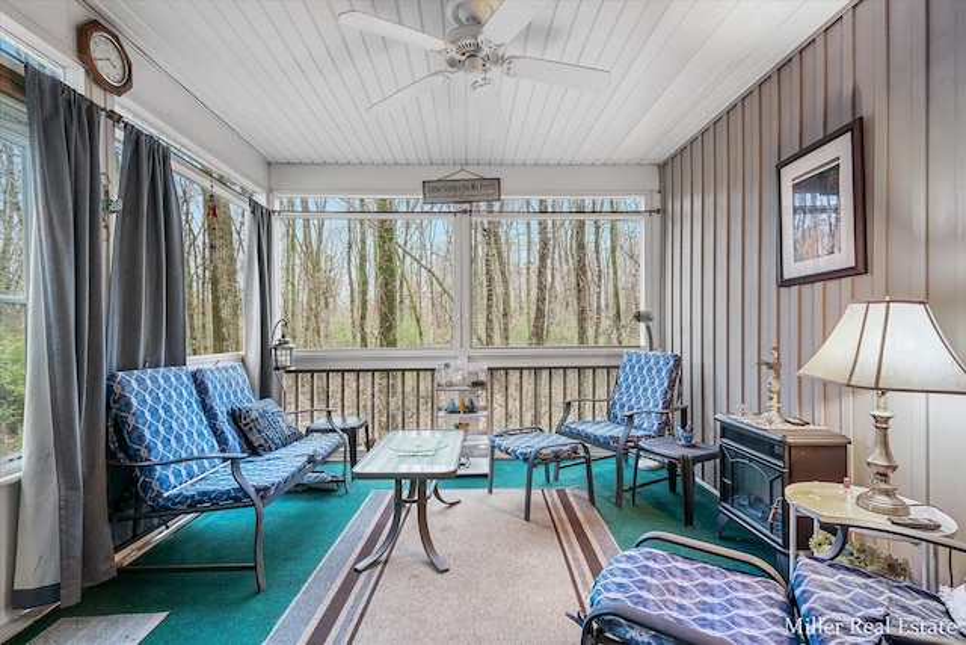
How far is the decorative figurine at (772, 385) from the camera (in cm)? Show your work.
Endpoints: (773, 345), (779, 417)
Real size ≈ 38.9 cm
Size in the image = sqrt((779 - 773)^2 + (417 - 345)^2) = 72 px
Focal length ≈ 440 px
Distance from the camera = focal length * real size / size in the image = 440 * 38.9 / 72 = 237.7 cm
